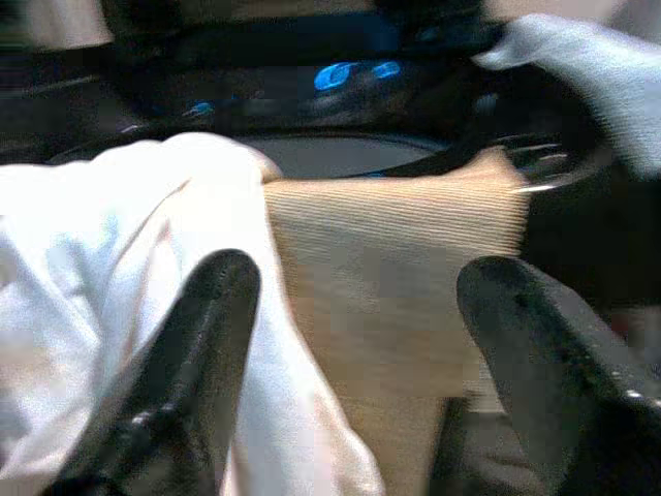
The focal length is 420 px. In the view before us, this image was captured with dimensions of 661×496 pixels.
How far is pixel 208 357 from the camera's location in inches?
2.55

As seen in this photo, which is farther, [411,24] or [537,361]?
[411,24]

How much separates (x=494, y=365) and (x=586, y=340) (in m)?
0.027

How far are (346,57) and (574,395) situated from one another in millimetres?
594

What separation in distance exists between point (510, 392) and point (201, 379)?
5.7 cm

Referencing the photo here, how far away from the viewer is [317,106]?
63.6cm

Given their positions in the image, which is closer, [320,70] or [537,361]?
[537,361]

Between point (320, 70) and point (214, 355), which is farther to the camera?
point (320, 70)

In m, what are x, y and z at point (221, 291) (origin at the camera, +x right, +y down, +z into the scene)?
(-0.020, 0.009, 0.079)

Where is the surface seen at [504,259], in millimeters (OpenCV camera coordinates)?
(40, 4, 93)

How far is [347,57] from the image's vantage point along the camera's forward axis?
0.583 metres

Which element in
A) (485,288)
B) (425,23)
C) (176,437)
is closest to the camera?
(176,437)

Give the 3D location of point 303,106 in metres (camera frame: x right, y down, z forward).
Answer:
(-0.037, -0.210, 0.641)

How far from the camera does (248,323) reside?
0.090 m

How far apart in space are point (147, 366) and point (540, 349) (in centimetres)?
6.3

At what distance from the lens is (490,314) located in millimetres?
89

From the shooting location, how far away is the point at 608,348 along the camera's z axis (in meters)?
0.062

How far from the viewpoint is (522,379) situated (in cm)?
7.6

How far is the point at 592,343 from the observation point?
63mm

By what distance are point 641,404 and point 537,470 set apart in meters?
0.022

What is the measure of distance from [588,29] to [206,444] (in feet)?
1.120

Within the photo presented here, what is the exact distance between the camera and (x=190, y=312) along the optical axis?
7.2 cm

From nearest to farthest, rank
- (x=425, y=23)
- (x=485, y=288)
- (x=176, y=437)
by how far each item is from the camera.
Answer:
(x=176, y=437)
(x=485, y=288)
(x=425, y=23)
